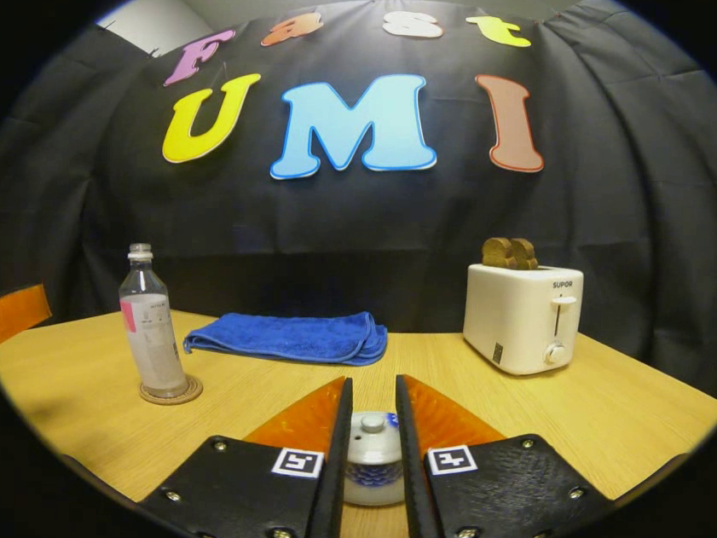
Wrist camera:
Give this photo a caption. A gripper reaches toward a small lidded pot on a wooden table, with colorful letters on a black backdrop.
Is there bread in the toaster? Yes, slices of bread are sticking out of the top of the toaster.
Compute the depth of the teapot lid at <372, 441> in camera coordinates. I'd estimate 4.1 inches.
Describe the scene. A wooden table holds a clear bottle on a round coaster, a folded blue towel, a white toaster with bread and a small white lidded pot with blue decoration. Black fabric hangs behind it with colorful letters spelling "Fast UMI". A black and orange gripper is in the foreground, in front of the pot.
